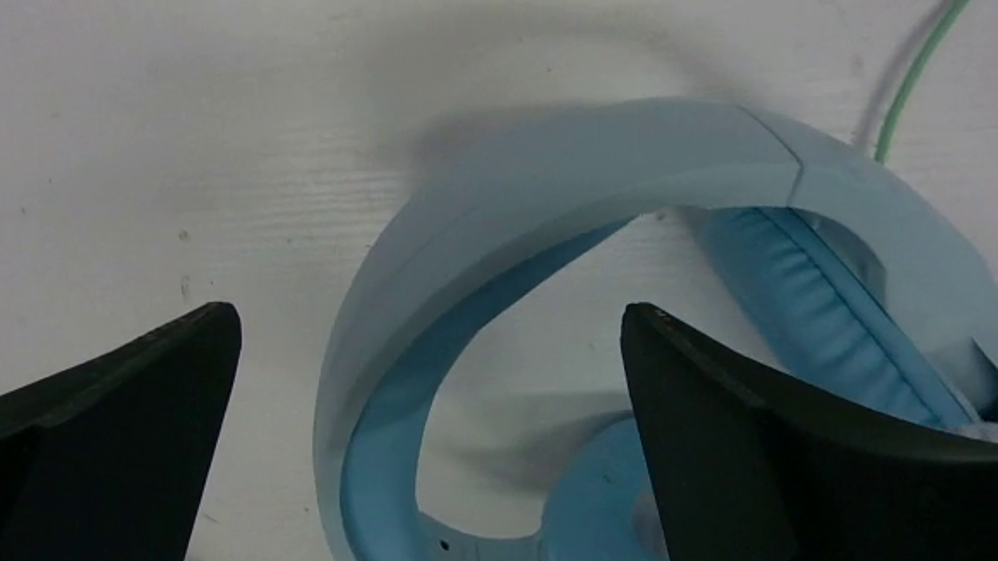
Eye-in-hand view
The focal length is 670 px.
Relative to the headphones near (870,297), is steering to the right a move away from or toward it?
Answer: toward
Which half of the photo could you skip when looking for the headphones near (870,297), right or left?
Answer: left
